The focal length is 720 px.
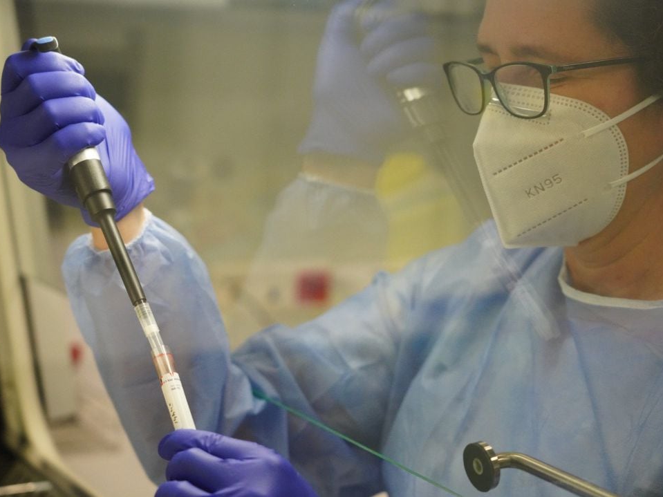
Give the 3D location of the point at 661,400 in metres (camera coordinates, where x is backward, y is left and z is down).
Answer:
(-0.65, -0.30, 0.14)

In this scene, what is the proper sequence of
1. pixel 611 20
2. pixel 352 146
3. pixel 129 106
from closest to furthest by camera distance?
pixel 611 20 → pixel 352 146 → pixel 129 106

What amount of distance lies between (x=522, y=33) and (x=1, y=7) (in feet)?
3.61

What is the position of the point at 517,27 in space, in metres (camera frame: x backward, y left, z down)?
(-0.68, -0.17, -0.21)

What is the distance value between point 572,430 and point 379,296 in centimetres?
32

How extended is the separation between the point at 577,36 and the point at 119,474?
3.84ft

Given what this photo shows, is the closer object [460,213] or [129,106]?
[460,213]

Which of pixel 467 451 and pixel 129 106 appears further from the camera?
pixel 129 106

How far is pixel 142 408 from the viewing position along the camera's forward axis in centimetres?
99

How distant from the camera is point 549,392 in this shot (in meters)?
0.74

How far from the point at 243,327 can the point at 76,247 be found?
0.27 meters

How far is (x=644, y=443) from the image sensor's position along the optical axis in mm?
658

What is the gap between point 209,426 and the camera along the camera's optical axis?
0.99 metres

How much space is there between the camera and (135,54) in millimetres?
1906

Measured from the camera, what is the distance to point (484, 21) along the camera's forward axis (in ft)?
2.33

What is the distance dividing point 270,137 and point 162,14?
2.60 ft

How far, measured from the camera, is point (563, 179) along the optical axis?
2.20ft

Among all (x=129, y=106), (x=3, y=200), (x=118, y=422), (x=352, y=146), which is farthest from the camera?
(x=129, y=106)

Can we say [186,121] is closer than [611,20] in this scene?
No

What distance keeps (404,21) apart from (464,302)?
0.33 meters

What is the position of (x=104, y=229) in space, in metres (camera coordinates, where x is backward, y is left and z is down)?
(-0.78, 0.25, -0.02)

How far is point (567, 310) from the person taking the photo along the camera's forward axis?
0.74m

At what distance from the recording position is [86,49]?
4.93ft
